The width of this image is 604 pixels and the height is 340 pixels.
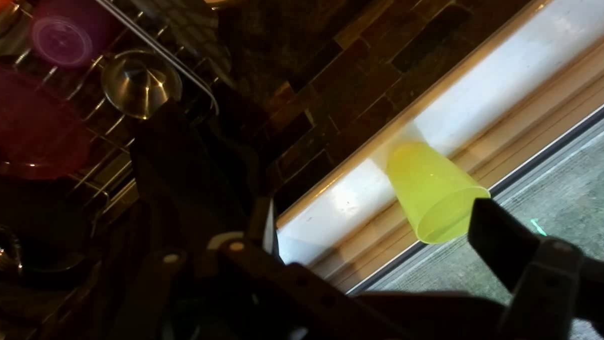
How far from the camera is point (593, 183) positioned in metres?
0.406

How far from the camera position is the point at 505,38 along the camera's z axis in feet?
1.113

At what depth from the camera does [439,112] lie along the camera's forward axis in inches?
14.65

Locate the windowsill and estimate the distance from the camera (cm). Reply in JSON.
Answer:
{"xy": [483, 99], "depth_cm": 37.7}

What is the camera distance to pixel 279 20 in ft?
1.800

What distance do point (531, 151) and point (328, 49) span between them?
322 millimetres

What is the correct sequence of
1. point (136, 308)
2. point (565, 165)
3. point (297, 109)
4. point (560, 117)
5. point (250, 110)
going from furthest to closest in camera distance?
point (250, 110), point (297, 109), point (565, 165), point (560, 117), point (136, 308)

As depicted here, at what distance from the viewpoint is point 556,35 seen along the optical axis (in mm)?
349

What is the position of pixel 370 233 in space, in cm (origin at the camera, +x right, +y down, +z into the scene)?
(8.5, 7.9, 45.6)

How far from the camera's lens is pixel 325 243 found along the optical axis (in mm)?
463

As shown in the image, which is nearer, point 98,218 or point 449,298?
point 449,298

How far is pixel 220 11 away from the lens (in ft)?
1.706

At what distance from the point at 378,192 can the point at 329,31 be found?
0.950 feet

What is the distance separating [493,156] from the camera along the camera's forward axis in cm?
40.8

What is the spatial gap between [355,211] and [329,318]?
1.197 feet

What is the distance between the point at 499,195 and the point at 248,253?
0.388 metres

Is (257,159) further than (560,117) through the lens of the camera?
Yes

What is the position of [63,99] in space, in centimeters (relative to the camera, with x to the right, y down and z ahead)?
(-29.6, -8.7, 45.7)
